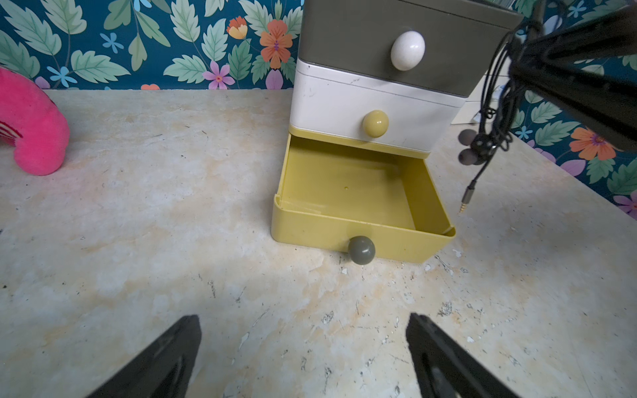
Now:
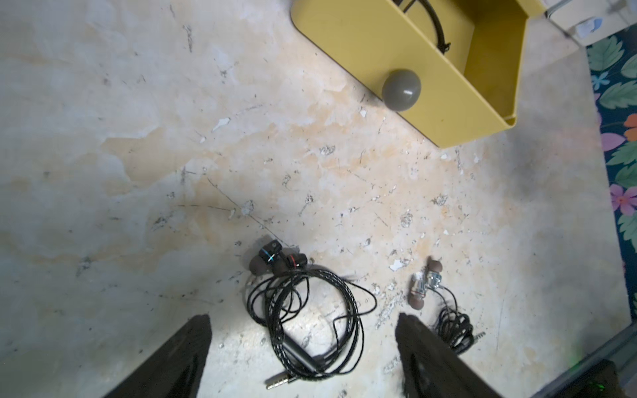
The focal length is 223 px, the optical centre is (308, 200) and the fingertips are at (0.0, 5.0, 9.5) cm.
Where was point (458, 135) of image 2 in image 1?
[425, 253]
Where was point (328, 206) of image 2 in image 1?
[346, 370]
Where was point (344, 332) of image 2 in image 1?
out of view
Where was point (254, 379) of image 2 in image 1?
out of view
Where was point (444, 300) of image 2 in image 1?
out of view
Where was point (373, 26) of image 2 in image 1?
[322, 226]
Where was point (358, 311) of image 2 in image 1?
out of view
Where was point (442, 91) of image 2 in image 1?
[390, 238]
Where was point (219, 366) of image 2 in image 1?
out of view
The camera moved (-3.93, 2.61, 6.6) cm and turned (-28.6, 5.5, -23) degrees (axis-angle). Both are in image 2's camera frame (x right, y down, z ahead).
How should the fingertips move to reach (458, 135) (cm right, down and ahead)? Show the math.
In image 1: (425, 253)
Lens distortion: small
Corrected for the turn = (425, 253) rotated by (28.6, -5.5, 23) degrees = (390, 177)
Disparity in x = 390 - 458 = -68 px
Pixels from centre = 390 - 308 = 82 px
Depth = (focal length × move right - pixels from centre × move ahead) / disparity = (223 × (-3.93) - 82 × 6.6) / (-68) = (-876.39 - 541.2) / (-68) = -1417.59 / (-68) = 20.8 cm
Right of the camera ≈ 14.1 cm
Down from the camera ≈ -5.7 cm
Offset = (right, down, depth) - fingertips = (14.1, -5.7, 20.8) - (0.0, 5.0, 9.5) = (14.1, -10.7, 11.3) cm
Between the fingers? no
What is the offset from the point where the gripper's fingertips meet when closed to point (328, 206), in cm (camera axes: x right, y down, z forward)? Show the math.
In image 1: (346, 370)
Lens distortion: small, but non-square pixels can throw off triangulation
Estimated depth ≈ 17.5 cm
Right of the camera = (x - centre x) × depth / focal length = (328 - 308) × 17.5 / 223 = 1.6 cm
Down from the camera = (y - centre y) × depth / focal length = (206 - 200) × 17.5 / 223 = 0.5 cm
Offset = (right, down, depth) - fingertips = (1.6, 0.5, 17.5) - (0.0, 5.0, 9.5) = (1.6, -4.5, 8.0) cm
Between the fingers? no
